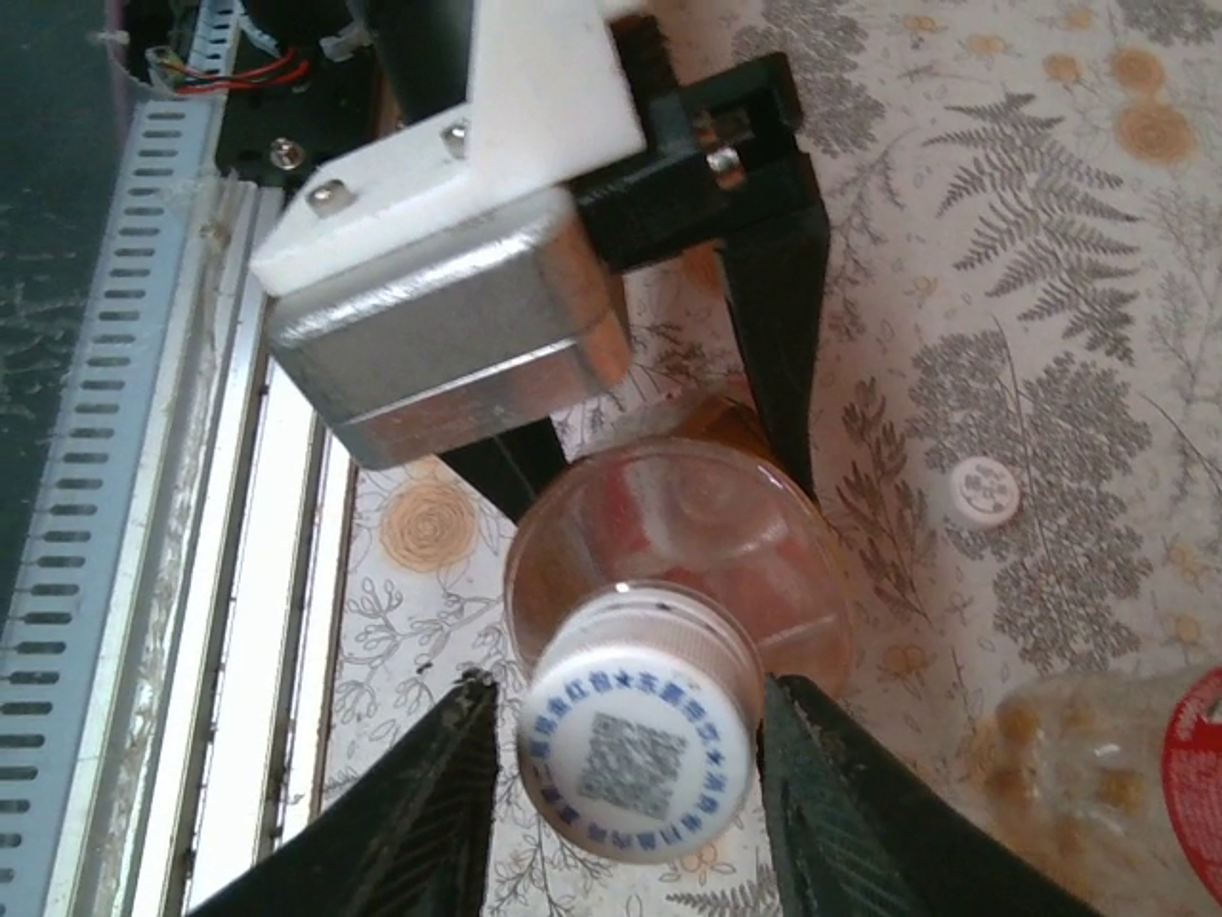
the white cap at (642, 705) how wide
Reply in plain English. About 28 millimetres, judging by the image.
What's the camera's distance to the white cap at (642, 705)? Reply in plain English. The white cap at (642, 705) sits about 87 millimetres away.
